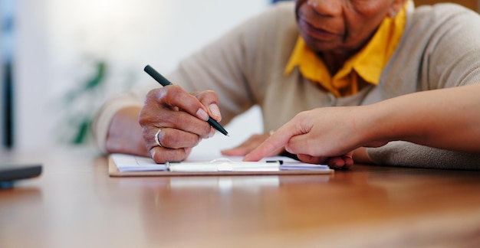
Q: open gripper how much for the black pen @ (168,83) in m?
A: 0.009 metres
Q: In the actual world, the clipboard @ (255,171) is how far from the black pen @ (168,83) in m?
A: 0.203 metres
